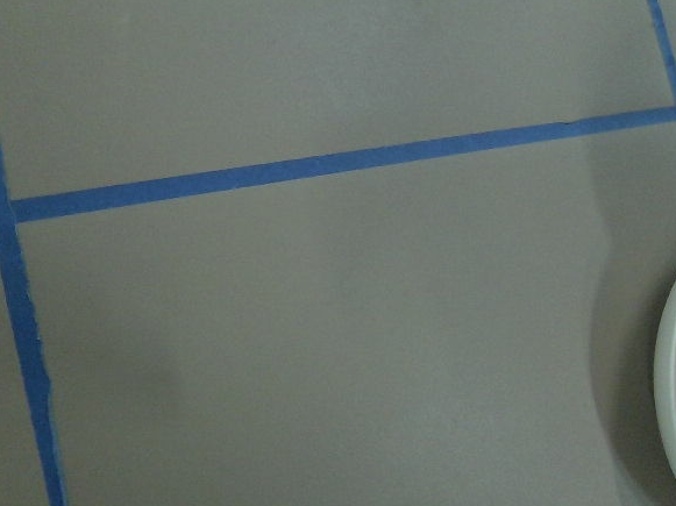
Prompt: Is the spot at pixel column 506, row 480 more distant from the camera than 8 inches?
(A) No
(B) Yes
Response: (B)

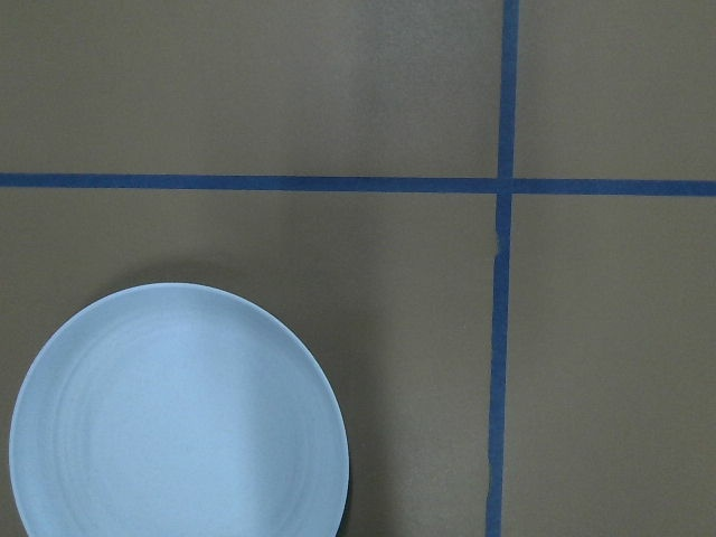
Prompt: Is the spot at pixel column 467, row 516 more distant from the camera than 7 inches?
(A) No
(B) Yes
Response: (B)

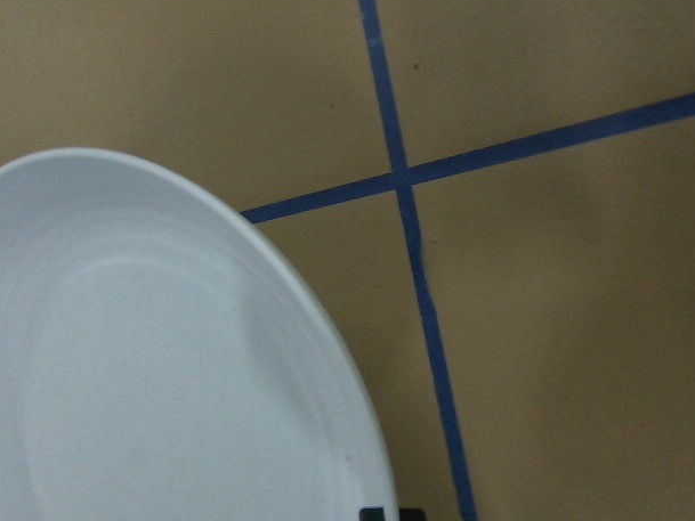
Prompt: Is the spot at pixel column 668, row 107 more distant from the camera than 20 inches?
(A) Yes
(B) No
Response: (B)

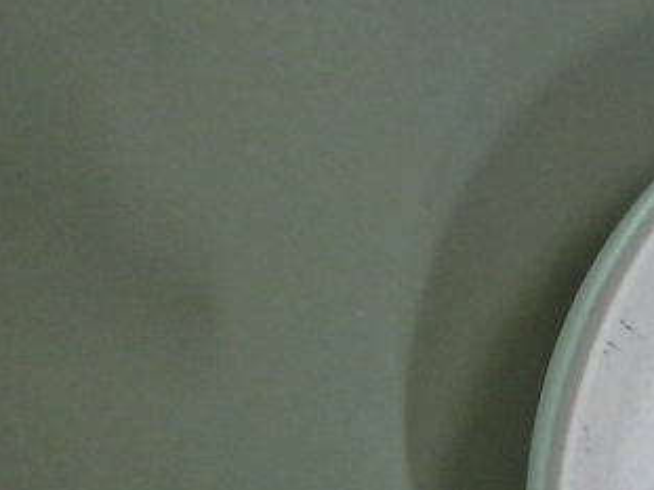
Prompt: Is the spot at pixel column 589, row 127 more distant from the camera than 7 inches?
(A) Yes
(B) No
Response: (A)

